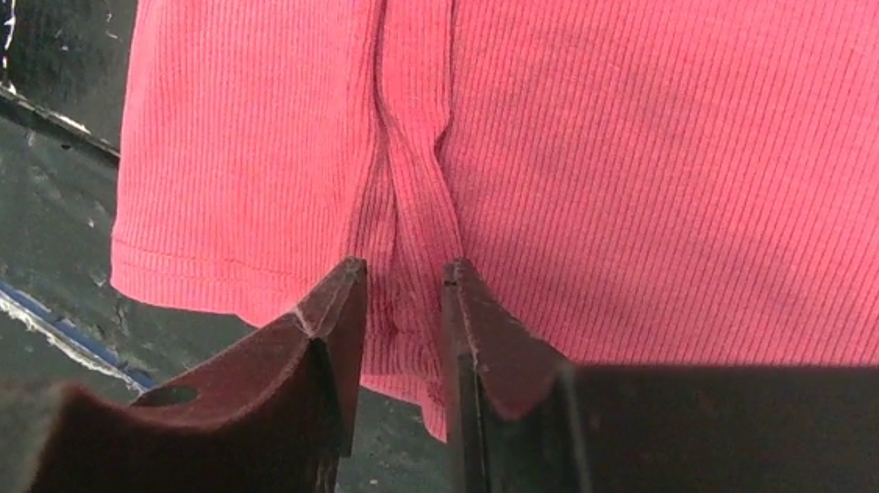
Input: Which way must you shift to be aligned with the salmon-red cloth at (656, 58): left or right?
Output: The lateral correction needed for the salmon-red cloth at (656, 58) is to the right.
Input: Project the fingertip-to-salmon-red cloth at (656, 58) vector onto the approach axis: how long is it (inches)?
Output: Moving straight along its axis, the tool tip reaches the level of the salmon-red cloth at (656, 58) after 1.0 in.
